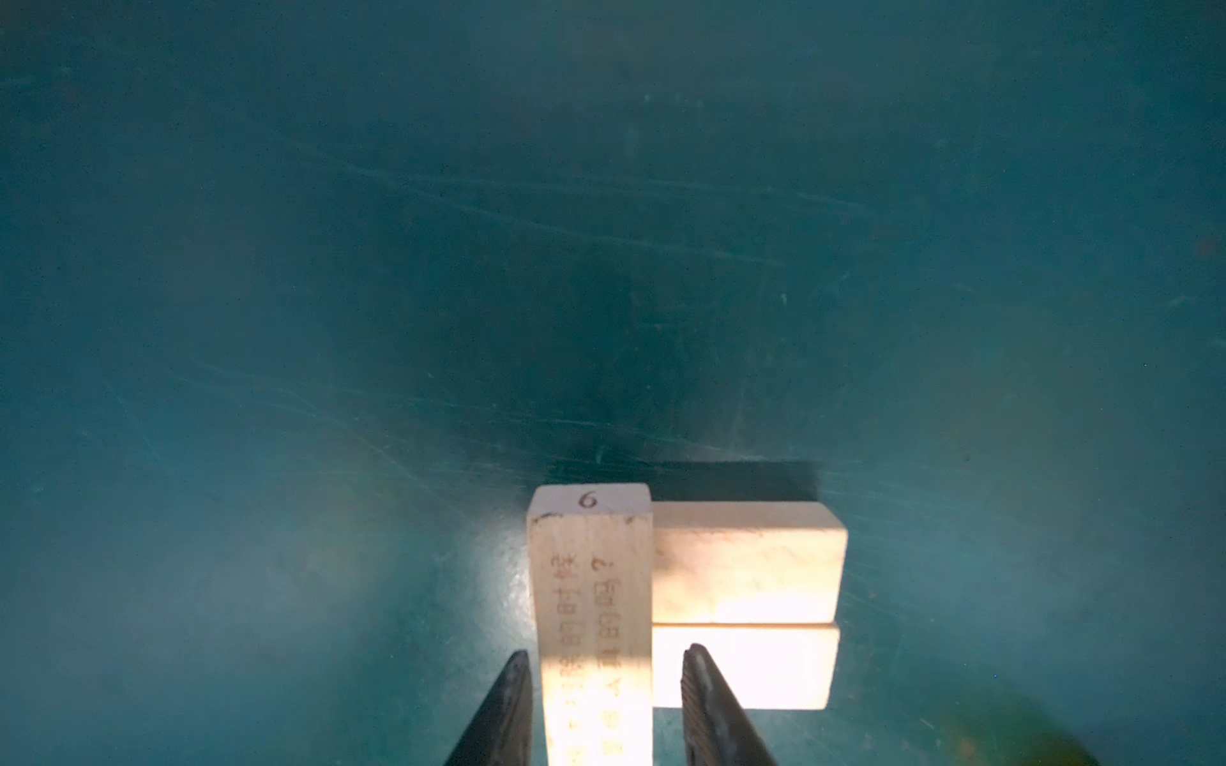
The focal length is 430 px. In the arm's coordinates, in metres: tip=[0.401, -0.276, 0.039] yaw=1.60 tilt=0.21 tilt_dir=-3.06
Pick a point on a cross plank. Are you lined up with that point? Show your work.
Cross plank: at (591, 597)
Going straight down, the gripper lands at: (600, 670)
Gap right in the picture ≈ -0.002 m
Gap up in the picture ≈ 0.017 m
Picture right, in the arm's axes = (cos(yaw), sin(yaw)) = (cos(1.60), sin(1.60)) = (-0.029, 1.000)
Picture up, in the arm's axes = (-sin(yaw), cos(yaw)) = (-1.000, -0.029)
Move = gap right · picture right + gap up · picture up = -0.002 · (-0.029, 1.000) + 0.017 · (-1.000, -0.029) = (-0.017, -0.002) m
Target = tip + move = (0.401, -0.276) + (-0.017, -0.002) = (0.384, -0.278) m
Distance to move = √((-0.017)² + (-0.002)²) = 0.017 m
Lined up (within 0.02 m)? 0.017 < 0.02, so yes
